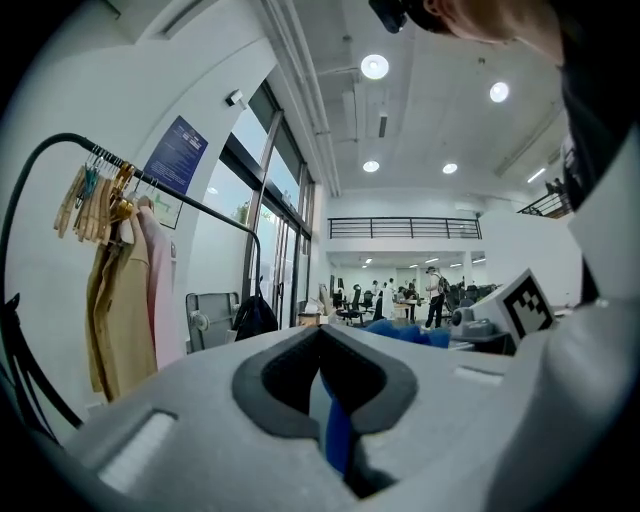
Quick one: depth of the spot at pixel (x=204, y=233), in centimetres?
around 119.6 centimetres
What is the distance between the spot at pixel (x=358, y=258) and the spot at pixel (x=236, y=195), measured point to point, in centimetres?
around 470.1 centimetres
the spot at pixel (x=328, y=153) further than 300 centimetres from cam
yes
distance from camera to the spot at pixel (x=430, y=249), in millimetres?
around 4669 millimetres
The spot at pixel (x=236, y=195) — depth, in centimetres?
around 164.8 centimetres
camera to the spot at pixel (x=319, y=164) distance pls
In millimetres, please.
around 3989 millimetres
